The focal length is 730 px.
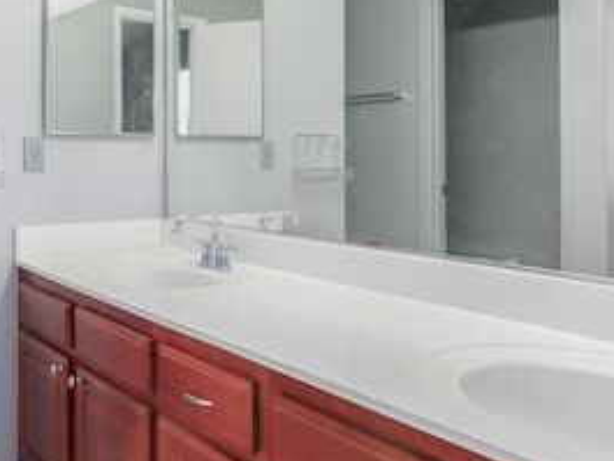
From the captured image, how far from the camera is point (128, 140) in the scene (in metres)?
2.54

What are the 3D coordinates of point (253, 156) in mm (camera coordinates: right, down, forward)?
(-173, -240, 2286)

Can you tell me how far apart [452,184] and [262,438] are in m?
0.75

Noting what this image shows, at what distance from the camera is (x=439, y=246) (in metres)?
1.75

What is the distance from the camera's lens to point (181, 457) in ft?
5.16

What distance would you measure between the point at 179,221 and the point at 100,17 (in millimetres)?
761

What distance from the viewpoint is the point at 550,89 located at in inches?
60.0

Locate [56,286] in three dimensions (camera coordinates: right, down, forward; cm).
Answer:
(-73, 16, 210)

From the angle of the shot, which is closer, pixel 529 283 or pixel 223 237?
pixel 529 283

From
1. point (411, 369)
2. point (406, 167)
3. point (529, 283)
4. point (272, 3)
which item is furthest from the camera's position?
point (272, 3)

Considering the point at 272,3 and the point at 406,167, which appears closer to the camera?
the point at 406,167

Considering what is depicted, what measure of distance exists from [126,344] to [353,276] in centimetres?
60

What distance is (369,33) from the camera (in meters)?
1.89

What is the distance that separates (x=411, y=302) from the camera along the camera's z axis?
5.77 feet

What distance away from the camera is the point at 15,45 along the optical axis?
226cm

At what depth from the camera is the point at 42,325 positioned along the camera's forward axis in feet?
7.13

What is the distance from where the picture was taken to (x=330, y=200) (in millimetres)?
2037

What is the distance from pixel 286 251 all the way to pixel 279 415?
2.93 ft

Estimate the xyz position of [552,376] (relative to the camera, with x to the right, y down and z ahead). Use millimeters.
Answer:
(406, 237, 1292)

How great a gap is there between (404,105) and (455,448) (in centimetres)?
102

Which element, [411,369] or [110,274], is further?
[110,274]

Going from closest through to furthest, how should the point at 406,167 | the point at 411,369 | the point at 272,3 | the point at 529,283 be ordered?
the point at 411,369, the point at 529,283, the point at 406,167, the point at 272,3

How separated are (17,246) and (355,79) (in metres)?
1.24
